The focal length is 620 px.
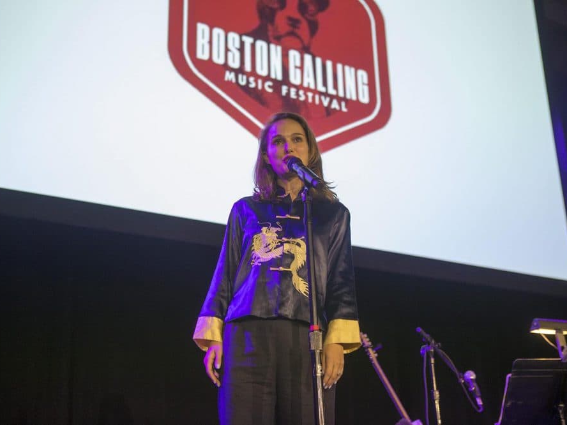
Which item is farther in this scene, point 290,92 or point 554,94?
point 554,94

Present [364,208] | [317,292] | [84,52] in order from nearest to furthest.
[317,292] → [84,52] → [364,208]

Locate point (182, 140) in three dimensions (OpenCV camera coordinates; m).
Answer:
(-0.47, -0.34, 2.89)

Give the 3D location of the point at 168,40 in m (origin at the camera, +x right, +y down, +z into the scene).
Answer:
(-0.55, -0.82, 2.96)

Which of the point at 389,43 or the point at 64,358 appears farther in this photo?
the point at 389,43

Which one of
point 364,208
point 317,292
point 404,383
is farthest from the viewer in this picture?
point 404,383

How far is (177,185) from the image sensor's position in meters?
2.84

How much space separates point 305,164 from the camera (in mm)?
2039

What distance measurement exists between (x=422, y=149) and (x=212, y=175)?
130 centimetres

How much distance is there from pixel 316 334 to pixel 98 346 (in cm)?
174

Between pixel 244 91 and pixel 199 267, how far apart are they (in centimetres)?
95

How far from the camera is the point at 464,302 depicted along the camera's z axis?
4134mm

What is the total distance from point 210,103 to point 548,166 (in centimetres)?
232

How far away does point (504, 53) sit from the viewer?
4.14 metres

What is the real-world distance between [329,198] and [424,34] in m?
2.24

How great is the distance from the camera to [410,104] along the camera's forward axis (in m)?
3.61

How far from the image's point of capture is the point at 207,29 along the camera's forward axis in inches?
121

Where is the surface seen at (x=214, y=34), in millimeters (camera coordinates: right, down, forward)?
(-343, -883, 3071)

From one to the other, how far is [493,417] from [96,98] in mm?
3191

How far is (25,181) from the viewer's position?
8.36 ft

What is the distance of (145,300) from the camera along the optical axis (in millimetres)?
3149

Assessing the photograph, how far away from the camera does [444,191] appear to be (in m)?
3.55
